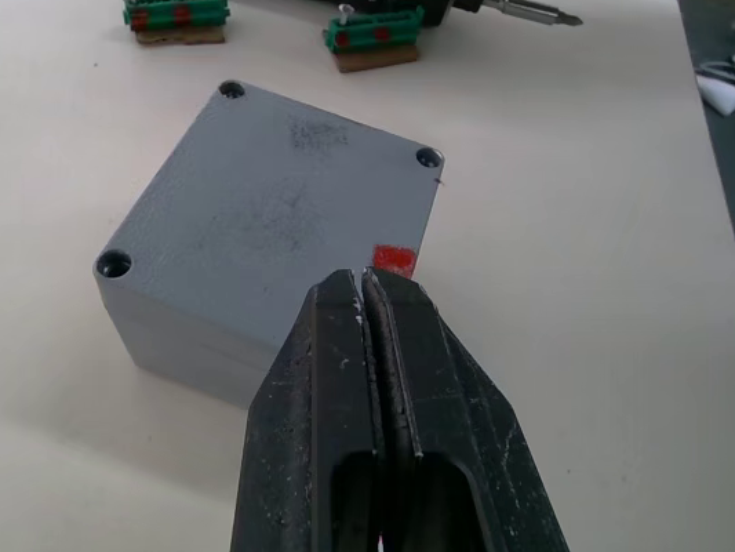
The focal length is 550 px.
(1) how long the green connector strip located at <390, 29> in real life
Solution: My estimate is 44 mm.
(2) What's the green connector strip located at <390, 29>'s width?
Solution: Probably around 15 mm.
